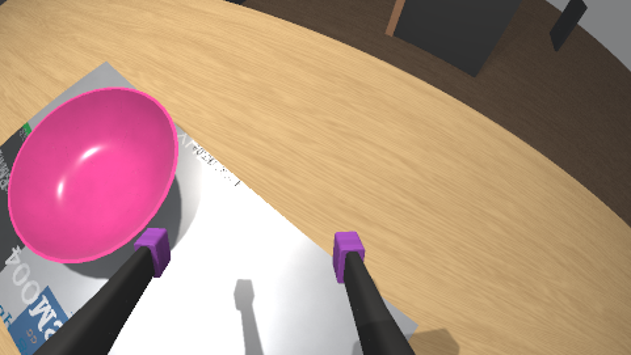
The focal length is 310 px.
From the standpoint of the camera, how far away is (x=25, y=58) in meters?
0.303

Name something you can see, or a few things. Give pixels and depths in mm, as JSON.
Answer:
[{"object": "bowl", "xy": [92, 174], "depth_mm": 241}]

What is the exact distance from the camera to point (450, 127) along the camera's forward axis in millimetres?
342

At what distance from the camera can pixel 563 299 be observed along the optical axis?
260 mm

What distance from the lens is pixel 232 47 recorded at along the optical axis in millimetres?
351

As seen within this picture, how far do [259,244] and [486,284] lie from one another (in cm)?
21.4

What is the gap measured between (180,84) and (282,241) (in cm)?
20.6

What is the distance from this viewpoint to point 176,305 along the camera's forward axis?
209mm

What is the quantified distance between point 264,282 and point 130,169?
0.157 metres

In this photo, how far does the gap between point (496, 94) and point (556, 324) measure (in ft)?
5.450

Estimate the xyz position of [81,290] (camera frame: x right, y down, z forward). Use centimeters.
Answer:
(-18.9, 9.6, 19.6)

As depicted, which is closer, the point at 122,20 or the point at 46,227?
the point at 46,227

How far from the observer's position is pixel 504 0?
116.9 centimetres

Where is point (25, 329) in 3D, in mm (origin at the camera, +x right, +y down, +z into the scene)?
(-243, 137, 164)

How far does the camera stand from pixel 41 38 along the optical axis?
1.070ft

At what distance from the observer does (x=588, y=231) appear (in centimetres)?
31.0

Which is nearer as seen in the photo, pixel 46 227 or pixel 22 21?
pixel 46 227
